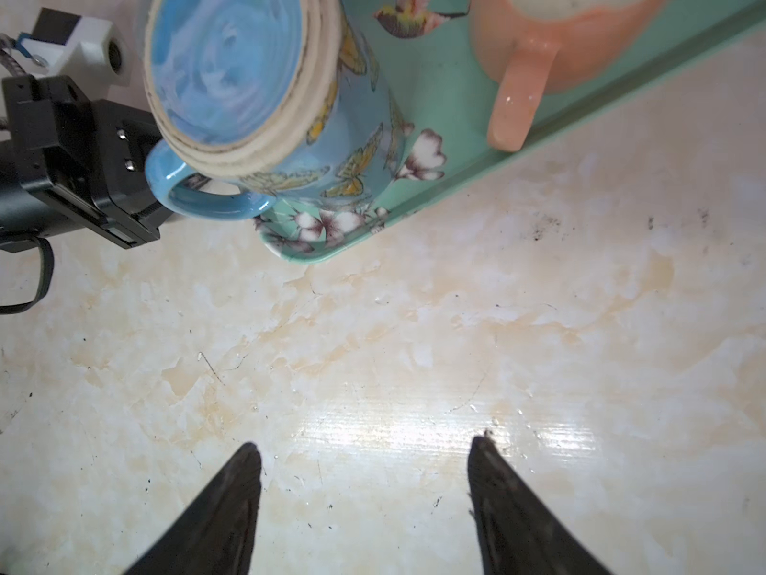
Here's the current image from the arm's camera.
left or right of the gripper, the peach-handled mug? Reply in plain English.
Right.
Quick one: fingertip distance to the green flowered tray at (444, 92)? Give it in inches. Reply in plain English.
My estimate: 7.6 in.
How much reach is still needed along the approach axis to get level with the peach-handled mug? Give it in inches. Reply in plain English.
3.8 in more.
